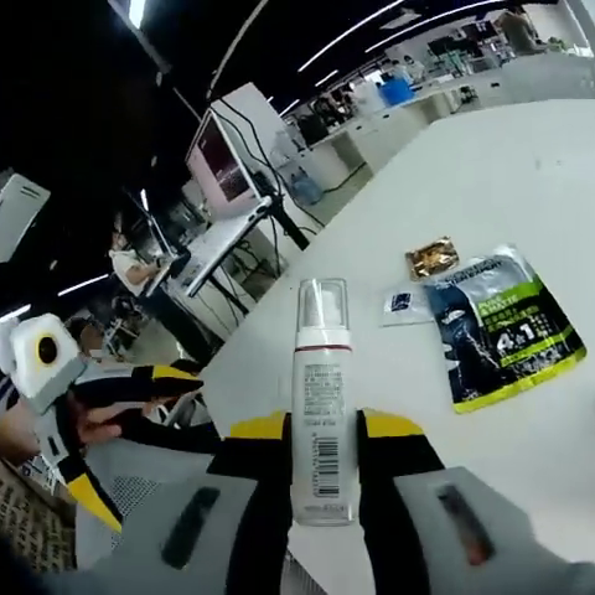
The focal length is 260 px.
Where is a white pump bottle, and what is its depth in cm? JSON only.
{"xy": [324, 403], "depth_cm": 10.2}
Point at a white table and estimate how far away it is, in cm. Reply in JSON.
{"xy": [527, 161], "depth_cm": 30.5}
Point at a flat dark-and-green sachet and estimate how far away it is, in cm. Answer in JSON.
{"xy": [506, 339], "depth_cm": 17.5}
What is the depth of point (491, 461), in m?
0.123
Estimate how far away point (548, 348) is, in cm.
14.4
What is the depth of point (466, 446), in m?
0.142
